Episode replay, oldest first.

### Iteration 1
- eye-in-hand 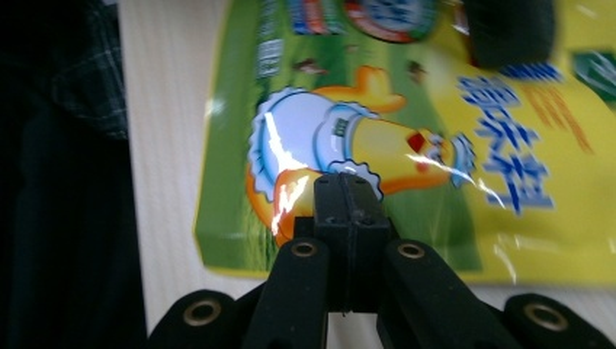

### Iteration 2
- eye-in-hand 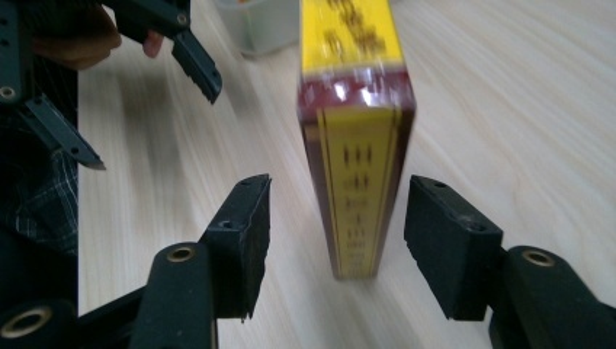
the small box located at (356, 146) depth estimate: 3.0 in.
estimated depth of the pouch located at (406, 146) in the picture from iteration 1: 4.2 in.
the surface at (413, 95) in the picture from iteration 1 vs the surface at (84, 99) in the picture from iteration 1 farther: The surface at (84, 99) in the picture from iteration 1.
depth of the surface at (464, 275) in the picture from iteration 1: 4.0 in.
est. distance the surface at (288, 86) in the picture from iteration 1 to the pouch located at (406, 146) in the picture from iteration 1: 2.1 in.
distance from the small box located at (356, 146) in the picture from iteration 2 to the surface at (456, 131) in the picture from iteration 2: 6.0 in.
